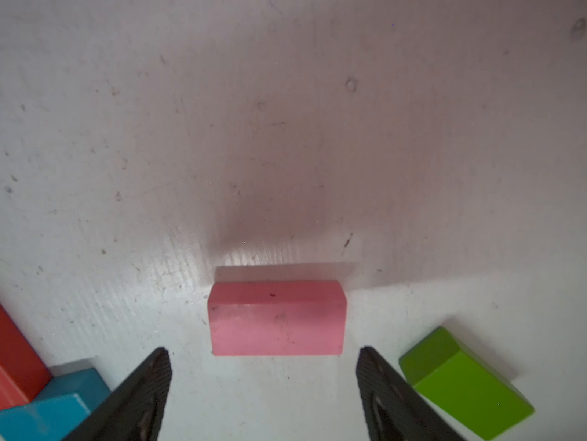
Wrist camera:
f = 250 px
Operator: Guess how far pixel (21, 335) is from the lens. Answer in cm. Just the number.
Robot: 11.6
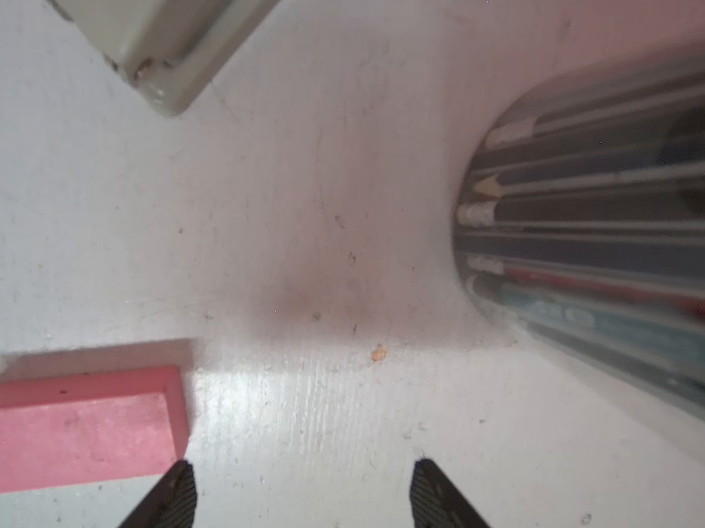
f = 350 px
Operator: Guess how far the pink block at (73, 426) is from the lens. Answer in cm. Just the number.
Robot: 9.4
